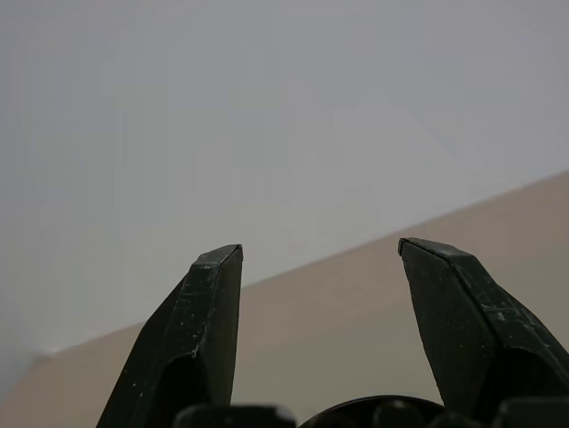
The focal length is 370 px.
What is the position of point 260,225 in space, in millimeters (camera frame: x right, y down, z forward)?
(-36, 17, 541)

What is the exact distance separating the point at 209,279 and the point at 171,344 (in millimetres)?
16

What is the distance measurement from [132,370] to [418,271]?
70 millimetres

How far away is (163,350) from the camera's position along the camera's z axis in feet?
0.20

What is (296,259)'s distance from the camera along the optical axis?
1.828ft

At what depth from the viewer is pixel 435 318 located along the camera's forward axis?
3.26 inches

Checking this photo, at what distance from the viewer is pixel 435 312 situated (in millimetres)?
82

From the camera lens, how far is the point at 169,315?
6.6 centimetres

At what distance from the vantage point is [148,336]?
0.06 m

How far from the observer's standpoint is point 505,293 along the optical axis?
0.224 feet

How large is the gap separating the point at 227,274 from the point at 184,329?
0.066 feet

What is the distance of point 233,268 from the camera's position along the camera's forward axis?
0.09 m

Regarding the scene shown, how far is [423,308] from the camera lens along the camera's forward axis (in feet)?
0.30

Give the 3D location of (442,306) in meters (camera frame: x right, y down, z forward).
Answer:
(0.035, 0.020, 0.079)

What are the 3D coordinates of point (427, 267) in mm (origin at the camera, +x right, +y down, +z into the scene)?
(35, 13, 88)

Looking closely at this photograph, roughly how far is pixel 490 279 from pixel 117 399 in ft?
0.23

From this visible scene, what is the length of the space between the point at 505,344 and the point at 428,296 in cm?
2.7
